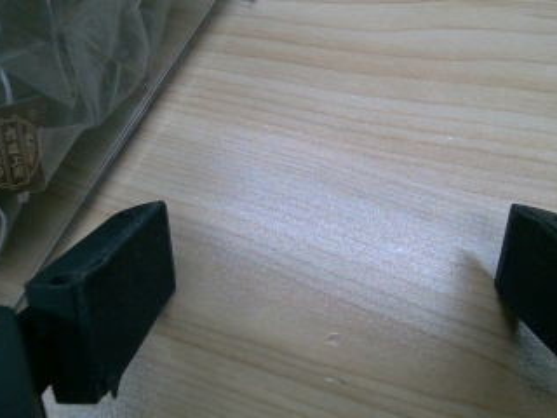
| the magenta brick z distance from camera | not in this picture |
| farther target (the brown tag, pixel (436,18)) | pixel (436,18) |
| pixel (389,389) distance from viewpoint | 8.7 cm |
